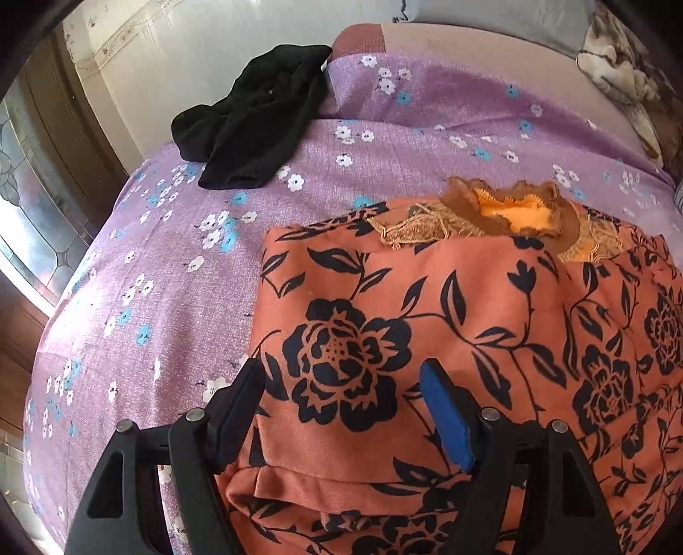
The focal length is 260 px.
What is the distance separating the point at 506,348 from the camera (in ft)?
0.385

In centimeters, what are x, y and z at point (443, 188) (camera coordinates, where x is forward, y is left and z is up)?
(23.6, -10.5, 10.7)

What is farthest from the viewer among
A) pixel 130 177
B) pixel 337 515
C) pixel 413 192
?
pixel 130 177

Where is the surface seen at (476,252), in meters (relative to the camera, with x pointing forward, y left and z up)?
(0.147, -0.086, 0.026)

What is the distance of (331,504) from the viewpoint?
0.090 meters

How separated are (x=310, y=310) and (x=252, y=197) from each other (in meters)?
0.195

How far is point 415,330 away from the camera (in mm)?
139

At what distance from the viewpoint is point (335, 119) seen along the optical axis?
1.136 feet

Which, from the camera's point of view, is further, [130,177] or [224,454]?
[130,177]

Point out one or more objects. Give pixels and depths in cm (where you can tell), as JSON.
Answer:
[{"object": "purple flowered sheet", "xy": [170, 255], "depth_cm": 24.8}, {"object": "glass door", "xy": [25, 192]}, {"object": "crumpled black garment", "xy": [255, 119], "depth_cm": 30.0}]

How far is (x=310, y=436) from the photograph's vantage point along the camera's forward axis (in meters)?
0.109

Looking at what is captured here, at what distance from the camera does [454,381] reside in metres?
0.119

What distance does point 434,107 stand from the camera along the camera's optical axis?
302 mm

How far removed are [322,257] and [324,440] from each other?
11.8cm

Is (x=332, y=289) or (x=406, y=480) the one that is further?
(x=332, y=289)

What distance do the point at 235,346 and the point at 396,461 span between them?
0.128 meters

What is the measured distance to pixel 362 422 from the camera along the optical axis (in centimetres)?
11.1

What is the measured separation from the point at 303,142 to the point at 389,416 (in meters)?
0.342
